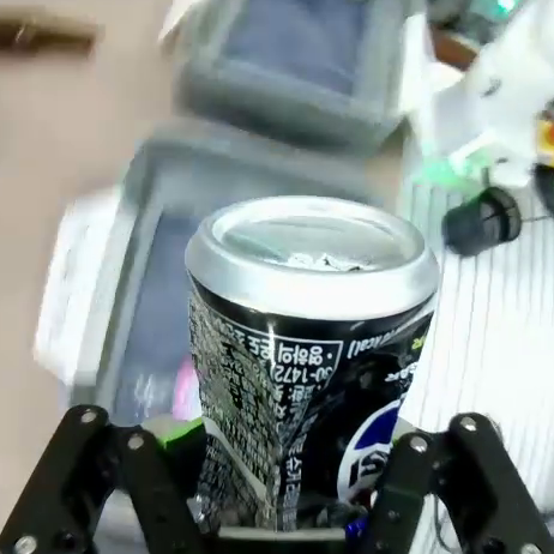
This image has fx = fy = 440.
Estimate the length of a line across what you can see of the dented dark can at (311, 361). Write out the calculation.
Real size ~ 5.3 cm
Edges: (195, 366), (419, 358)
Size in pixels = sqrt((419 - 195)**2 + (366 - 358)**2) = 224 px
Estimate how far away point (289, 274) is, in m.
0.081
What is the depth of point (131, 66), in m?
0.442
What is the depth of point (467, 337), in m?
0.583
